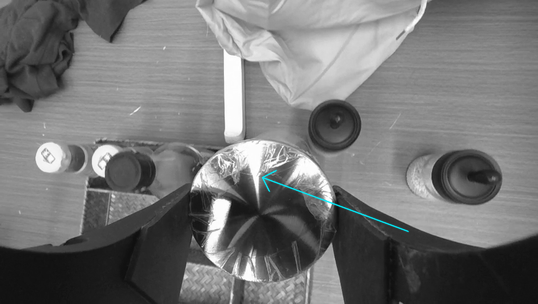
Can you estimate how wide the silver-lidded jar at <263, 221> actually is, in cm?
6.6 cm
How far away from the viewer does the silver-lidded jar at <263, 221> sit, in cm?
12.1 cm
